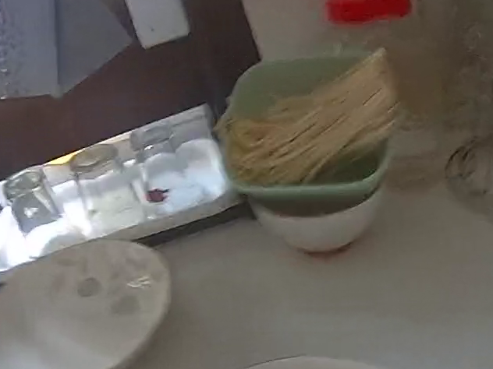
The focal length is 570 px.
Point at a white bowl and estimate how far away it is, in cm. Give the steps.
Pixel: (315, 234)
Edge pixels: (266, 229), (373, 218)
Size in pixels = √((373 − 266)² + (229 − 218)²) = 108 px
Actual size ≈ 8.8 cm
Depth = focal length × actual size ÷ size in pixels = 570 × 8.8 ÷ 108 = 46.4 cm
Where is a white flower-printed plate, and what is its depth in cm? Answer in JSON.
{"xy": [72, 318], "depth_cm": 51.4}
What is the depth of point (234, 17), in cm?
54.1
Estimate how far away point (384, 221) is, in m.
0.511
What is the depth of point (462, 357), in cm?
37.3
